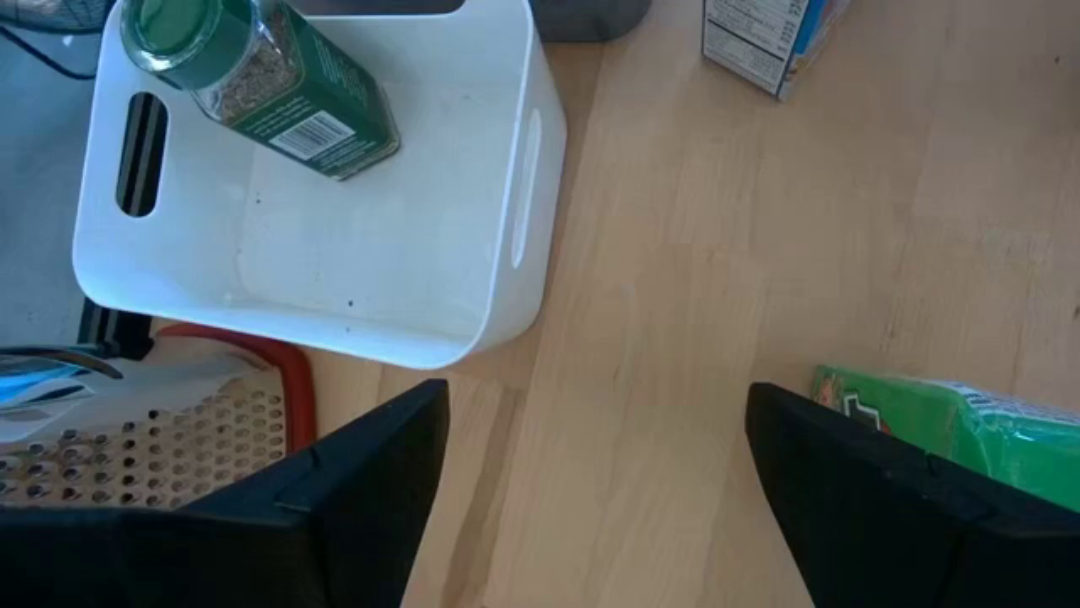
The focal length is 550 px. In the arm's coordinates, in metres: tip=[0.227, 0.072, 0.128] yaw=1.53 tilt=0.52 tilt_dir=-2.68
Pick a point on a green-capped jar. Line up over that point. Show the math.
Green-capped jar: at (253, 76)
Spot straight below the gripper: (652, 381)
Gap right in the image ≈ -0.133 m
Gap up in the image ≈ 0.113 m
Image right, in the arm's axes = (cos(yaw), sin(yaw)) = (cos(1.53), sin(1.53)) = (0.041, 0.999)
Image up, in the arm's axes = (-sin(yaw), cos(yaw)) = (-0.999, 0.041)
Move = gap right × image right + gap up × image up = -0.133 × (0.041, 0.999) + 0.113 × (-0.999, 0.041) = (-0.118, -0.128) m
Target = tip + move = (0.227, 0.072) + (-0.118, -0.128) = (0.109, -0.056) m
Length of the move = √((-0.118)² + (-0.128)²) = 0.174 m
Lined up to begin with (within 0.02 m)? 0.174 ≥ 0.02, so no
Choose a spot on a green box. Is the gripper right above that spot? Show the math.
Green box: at (962, 436)
Spot straight below the gripper: (652, 381)
Gap right in the image ≈ 0.070 m
Gap up in the image ≈ -0.006 m
Image right, in the arm's axes = (cos(yaw), sin(yaw)) = (cos(1.53), sin(1.53)) = (0.041, 0.999)
Image up, in the arm's axes = (-sin(yaw), cos(yaw)) = (-0.999, 0.041)
Move = gap right × image right + gap up × image up = 0.070 × (0.041, 0.999) + (-0.006) × (-0.999, 0.041) = (0.009, 0.070) m
Target = tip + move = (0.227, 0.072) + (0.009, 0.070) = (0.236, 0.142) m
Length of the move = √(0.009² + 0.070²) = 0.071 m
Lined up (within 0.02 m)? 0.071 ≥ 0.02, so no
